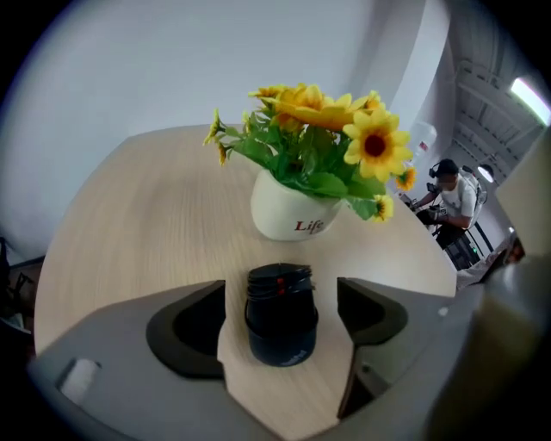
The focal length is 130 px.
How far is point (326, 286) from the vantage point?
0.469ft

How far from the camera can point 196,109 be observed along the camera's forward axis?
40.8cm

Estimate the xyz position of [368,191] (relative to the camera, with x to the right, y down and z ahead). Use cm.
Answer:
(8.0, -2.5, 10.0)

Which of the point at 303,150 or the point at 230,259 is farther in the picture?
the point at 230,259

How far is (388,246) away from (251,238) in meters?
0.258

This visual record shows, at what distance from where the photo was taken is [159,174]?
207 millimetres

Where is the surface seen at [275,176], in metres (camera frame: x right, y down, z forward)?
(-0.003, -0.047, 0.135)

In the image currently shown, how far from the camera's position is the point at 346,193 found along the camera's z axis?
0.318 feet

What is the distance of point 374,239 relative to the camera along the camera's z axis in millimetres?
213

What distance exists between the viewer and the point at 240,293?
12.0 cm

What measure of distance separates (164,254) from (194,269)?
4.4 centimetres

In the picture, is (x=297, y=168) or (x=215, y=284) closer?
(x=215, y=284)

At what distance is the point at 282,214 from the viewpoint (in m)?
0.139

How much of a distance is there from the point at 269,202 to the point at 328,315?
5.64 inches

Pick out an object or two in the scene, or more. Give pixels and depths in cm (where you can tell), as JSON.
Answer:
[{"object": "white pot", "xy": [288, 214], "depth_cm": 13.7}, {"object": "light wooden table", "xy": [129, 225]}, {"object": "computer mouse", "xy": [281, 314]}]

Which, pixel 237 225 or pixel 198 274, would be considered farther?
pixel 237 225

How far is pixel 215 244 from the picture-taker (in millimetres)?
149

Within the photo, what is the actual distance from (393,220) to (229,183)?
1.304ft
